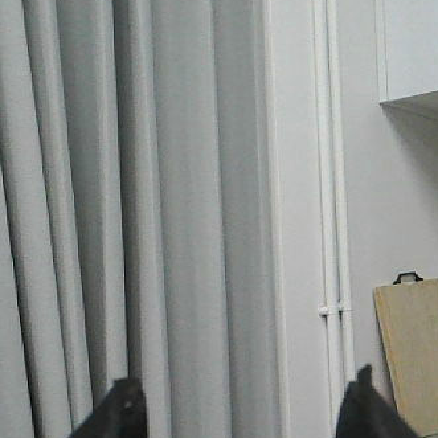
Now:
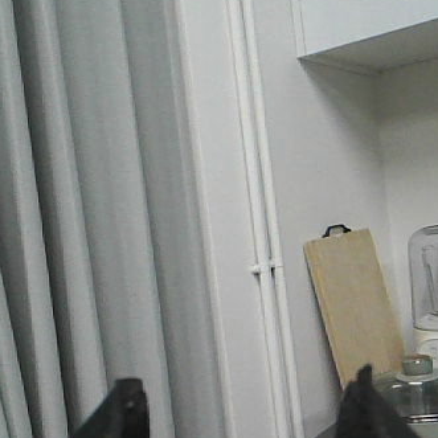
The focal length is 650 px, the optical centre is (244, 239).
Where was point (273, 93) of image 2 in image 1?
[353, 137]
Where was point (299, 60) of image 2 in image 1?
[381, 105]
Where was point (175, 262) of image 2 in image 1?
[245, 298]
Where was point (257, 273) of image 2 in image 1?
[325, 315]
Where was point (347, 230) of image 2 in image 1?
[419, 279]
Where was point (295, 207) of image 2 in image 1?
[368, 251]
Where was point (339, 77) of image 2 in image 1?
[420, 125]
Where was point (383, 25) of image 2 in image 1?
out of view
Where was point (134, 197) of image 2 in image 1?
[211, 230]
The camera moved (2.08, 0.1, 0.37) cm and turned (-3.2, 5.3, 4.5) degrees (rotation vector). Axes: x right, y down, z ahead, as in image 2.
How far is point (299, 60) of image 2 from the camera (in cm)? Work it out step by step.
In image 1: (381, 105)
Lens distortion: small
With the camera's turn undone = (381, 105) rotated by (3.2, -5.3, -4.5) degrees = (308, 61)
Parallax in x = 308 - 299 = 9 px, too small to triangulate
Depth by eye ≈ 132.3 cm
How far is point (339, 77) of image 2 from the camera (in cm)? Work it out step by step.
In image 1: (420, 125)
Lens distortion: small
With the camera's turn undone = (420, 125) rotated by (3.2, -5.3, -4.5) degrees = (348, 79)
Parallax in x = 348 - 339 = 9 px, too small to triangulate
Depth by eye ≈ 146.1 cm
